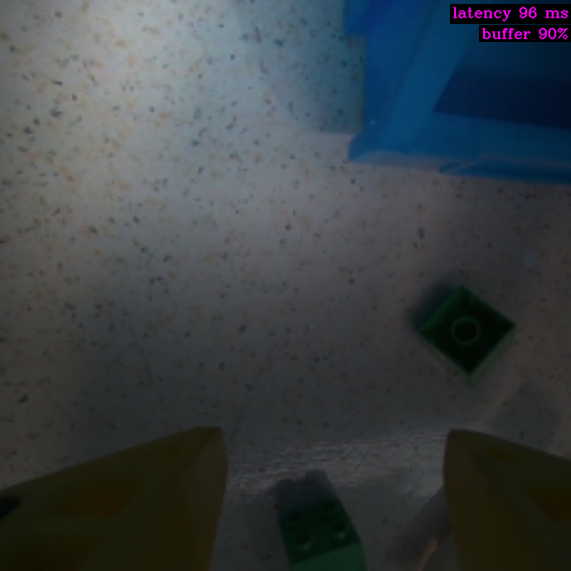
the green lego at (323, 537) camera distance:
201 millimeters
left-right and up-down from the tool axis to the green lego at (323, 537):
left by 5 millimeters, then down by 116 millimeters
